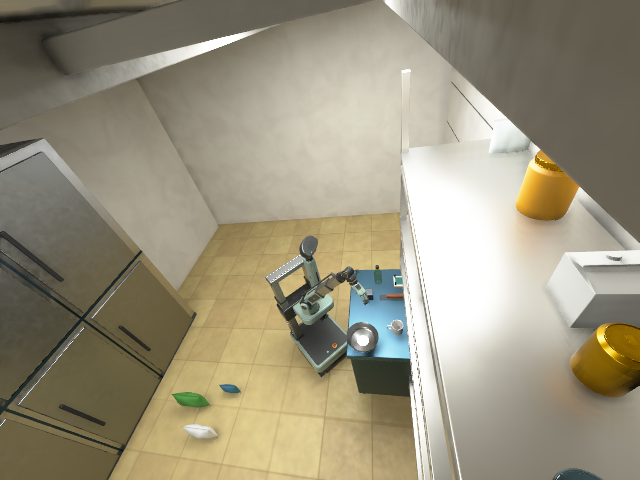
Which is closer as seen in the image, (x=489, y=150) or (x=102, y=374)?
(x=489, y=150)

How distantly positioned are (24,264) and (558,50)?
9.761ft

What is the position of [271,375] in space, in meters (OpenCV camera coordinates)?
(-0.535, 1.496, 2.981)

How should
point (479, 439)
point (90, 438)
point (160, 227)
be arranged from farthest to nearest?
point (160, 227)
point (90, 438)
point (479, 439)

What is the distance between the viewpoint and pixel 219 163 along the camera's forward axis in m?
4.514

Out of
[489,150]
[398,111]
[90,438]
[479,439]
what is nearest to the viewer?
[479,439]

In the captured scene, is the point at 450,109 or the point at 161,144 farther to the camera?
the point at 161,144

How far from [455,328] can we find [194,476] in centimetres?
286.4

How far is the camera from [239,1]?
578 mm

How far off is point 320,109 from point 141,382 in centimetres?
392.5

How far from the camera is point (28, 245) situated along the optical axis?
79.77 inches

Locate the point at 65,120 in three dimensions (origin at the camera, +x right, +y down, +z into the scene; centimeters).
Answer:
(-267.8, -125.8, 284.3)

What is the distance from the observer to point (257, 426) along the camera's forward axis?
263.5 cm

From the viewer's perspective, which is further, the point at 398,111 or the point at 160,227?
the point at 160,227

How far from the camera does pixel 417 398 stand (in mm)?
1687

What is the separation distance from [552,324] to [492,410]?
359 mm

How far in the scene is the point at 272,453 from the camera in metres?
2.450

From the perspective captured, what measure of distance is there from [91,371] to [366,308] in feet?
8.258

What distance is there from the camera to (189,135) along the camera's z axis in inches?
167.18

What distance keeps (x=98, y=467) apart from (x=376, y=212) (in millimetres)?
4550

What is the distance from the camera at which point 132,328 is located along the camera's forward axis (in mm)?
2822

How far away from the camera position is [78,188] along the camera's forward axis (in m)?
2.410

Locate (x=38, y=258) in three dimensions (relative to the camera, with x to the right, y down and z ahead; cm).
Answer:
(-213.9, 14.1, 205.3)
